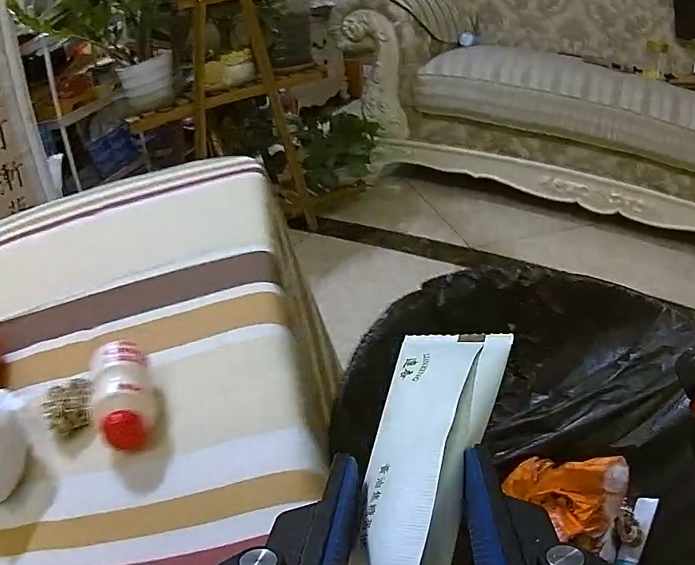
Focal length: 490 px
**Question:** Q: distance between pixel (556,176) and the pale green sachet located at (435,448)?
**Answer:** Around 1487mm, point to point.

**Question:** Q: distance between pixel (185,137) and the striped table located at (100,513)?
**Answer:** Around 1453mm, point to point.

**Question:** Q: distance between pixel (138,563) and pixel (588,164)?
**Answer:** Around 1511mm, point to point.

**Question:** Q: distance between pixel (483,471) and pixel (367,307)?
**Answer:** Around 1114mm, point to point.

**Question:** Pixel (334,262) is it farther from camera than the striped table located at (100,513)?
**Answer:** Yes.

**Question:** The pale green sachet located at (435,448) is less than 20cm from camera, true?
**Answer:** Yes.

